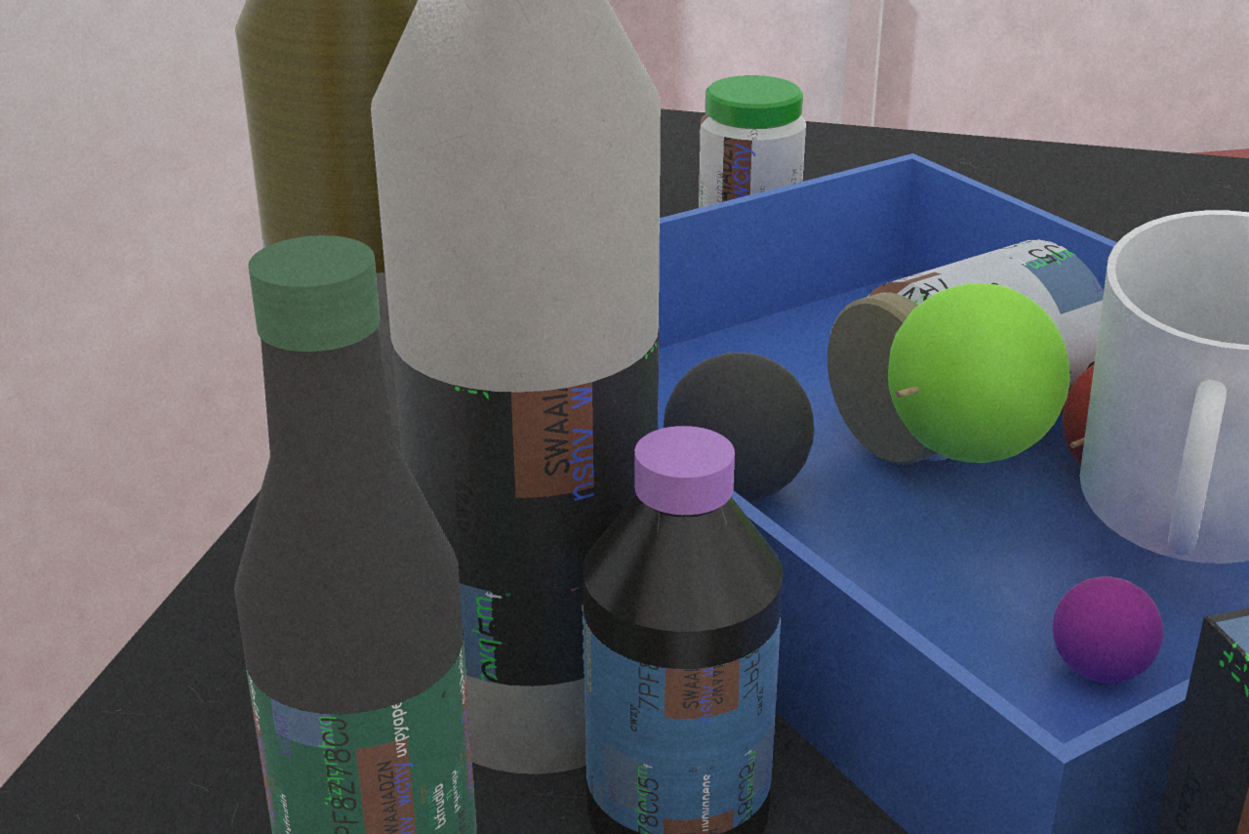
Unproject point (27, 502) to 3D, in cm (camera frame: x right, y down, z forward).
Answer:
(-34.5, 4.9, 89.7)

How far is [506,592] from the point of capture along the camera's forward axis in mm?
511

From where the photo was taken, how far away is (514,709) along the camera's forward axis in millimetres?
536

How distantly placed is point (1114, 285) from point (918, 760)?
19.1 cm

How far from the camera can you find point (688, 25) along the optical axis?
3260 millimetres

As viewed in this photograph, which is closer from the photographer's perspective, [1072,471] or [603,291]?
[603,291]

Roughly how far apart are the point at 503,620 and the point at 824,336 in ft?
1.219

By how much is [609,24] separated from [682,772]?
23.0cm

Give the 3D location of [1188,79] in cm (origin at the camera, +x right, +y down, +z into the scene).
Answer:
(129.1, -77.2, 355.0)

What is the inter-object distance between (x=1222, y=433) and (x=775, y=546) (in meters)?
0.167

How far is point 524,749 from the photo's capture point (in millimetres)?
545

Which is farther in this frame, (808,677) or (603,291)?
(808,677)

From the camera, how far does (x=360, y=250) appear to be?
379mm

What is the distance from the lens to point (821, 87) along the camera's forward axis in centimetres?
338.6

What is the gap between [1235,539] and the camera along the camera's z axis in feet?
1.932

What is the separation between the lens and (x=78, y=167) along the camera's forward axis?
0.903 metres

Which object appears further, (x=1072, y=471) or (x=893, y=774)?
(x=1072, y=471)
